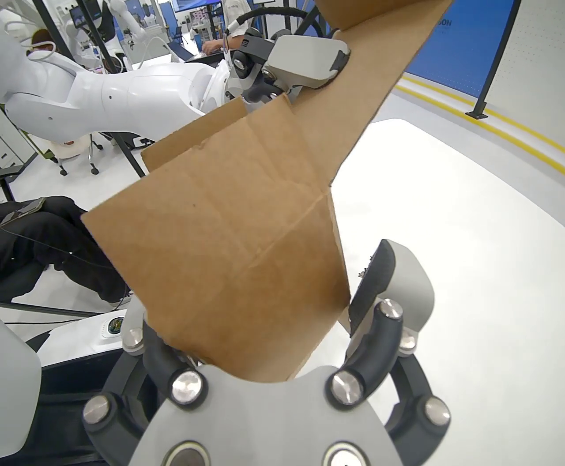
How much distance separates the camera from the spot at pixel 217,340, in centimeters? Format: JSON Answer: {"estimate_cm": 8.1}
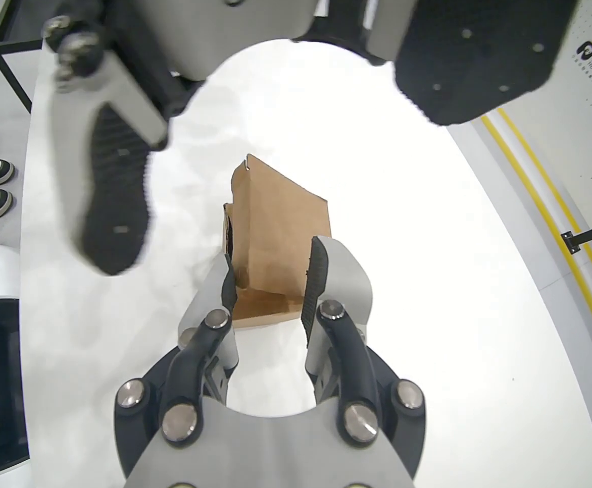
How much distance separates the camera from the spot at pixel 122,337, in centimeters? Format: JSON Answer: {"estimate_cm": 19.7}
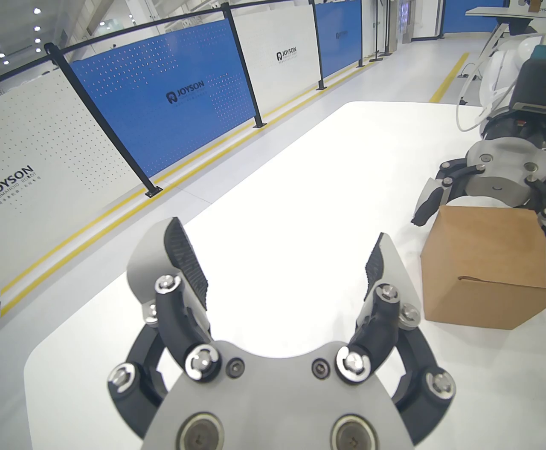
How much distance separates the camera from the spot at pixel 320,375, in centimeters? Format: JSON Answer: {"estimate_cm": 5.5}
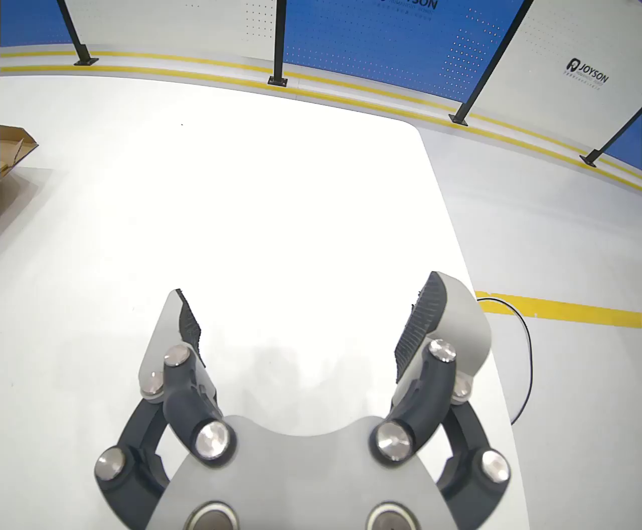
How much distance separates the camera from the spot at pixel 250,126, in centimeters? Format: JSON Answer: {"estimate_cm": 36.4}
